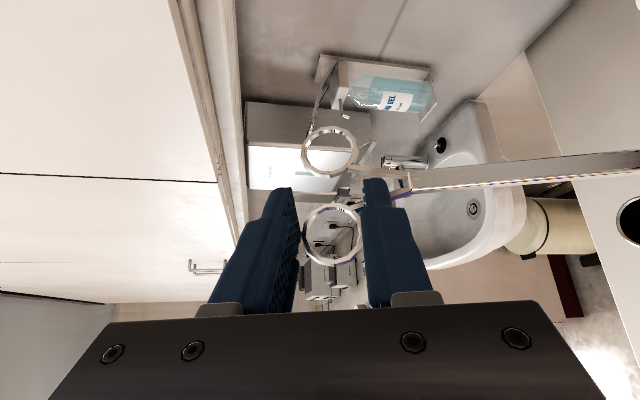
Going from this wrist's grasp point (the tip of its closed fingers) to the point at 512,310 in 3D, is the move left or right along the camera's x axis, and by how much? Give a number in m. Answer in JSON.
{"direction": "right", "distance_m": 0.032}

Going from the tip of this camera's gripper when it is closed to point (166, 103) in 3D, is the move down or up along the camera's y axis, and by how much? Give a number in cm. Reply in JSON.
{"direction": "up", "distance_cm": 8.8}

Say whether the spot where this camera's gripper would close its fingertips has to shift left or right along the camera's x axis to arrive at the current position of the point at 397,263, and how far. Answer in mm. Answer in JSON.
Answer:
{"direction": "right", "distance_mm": 17}

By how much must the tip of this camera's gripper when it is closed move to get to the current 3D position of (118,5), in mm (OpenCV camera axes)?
(-126, -121, 32)

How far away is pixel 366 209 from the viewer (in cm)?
12.0

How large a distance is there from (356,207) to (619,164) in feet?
0.41

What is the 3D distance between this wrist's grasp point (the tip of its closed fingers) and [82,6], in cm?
19.3

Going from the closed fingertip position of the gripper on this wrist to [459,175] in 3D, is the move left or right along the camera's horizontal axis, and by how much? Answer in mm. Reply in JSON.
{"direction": "right", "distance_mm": 65}

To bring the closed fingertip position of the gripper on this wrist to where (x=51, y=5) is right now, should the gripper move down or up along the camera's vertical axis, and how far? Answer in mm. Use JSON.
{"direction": "up", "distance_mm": 120}

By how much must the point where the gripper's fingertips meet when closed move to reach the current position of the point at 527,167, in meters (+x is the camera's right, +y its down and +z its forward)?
(0.096, -0.020, -0.003)

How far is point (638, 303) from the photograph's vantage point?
46.0cm

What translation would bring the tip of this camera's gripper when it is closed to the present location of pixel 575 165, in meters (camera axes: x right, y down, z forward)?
(0.117, -0.020, -0.006)

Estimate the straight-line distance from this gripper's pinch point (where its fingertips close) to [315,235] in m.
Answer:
1.96

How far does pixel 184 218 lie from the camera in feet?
1.84

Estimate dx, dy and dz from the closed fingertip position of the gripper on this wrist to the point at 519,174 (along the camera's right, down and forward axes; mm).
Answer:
(92, -16, -3)

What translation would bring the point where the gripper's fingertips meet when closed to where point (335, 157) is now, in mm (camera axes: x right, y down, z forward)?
(36, -117, 670)

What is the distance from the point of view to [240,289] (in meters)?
0.09

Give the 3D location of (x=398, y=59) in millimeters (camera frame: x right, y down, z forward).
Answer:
(175, -314, 689)
